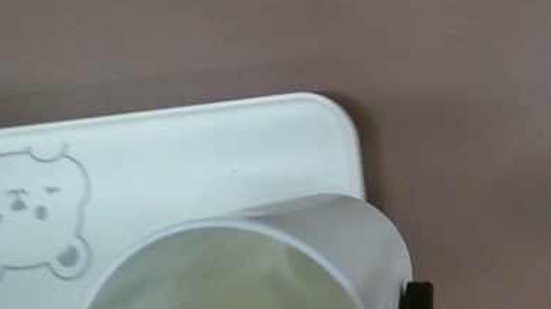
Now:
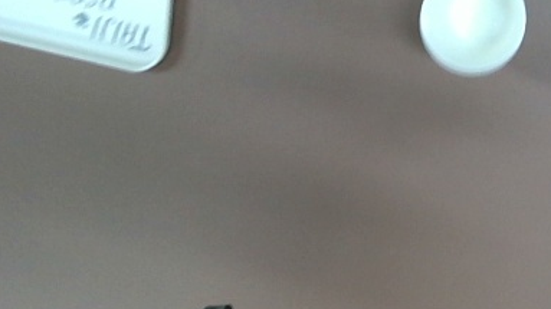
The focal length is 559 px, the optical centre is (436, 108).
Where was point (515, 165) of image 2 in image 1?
out of view
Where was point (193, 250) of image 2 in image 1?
out of view
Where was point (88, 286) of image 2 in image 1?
out of view
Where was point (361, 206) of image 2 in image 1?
out of view
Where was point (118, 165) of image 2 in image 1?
out of view
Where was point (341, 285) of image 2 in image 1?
out of view
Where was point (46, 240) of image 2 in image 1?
out of view
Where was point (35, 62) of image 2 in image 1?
out of view
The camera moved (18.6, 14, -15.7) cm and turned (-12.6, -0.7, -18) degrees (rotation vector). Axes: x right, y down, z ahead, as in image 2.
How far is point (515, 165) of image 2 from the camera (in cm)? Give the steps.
Same point in image 1: out of view, so can't triangulate
Depth ≈ 49.8 cm
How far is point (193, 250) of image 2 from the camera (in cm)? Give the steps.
Same point in image 1: out of view, so can't triangulate
Depth ≈ 56.7 cm
